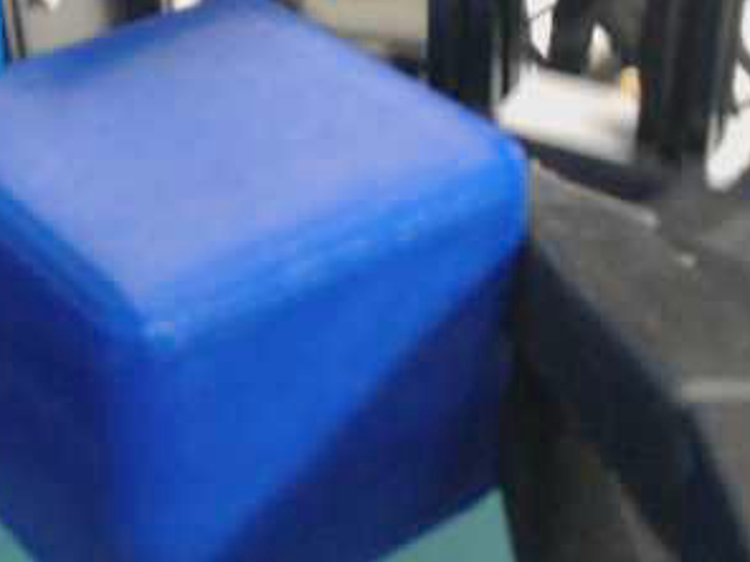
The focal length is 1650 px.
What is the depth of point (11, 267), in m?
0.120
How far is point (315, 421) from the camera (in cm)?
12.3
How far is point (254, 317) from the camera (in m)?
0.114
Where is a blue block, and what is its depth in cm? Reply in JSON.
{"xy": [211, 246], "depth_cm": 11.5}
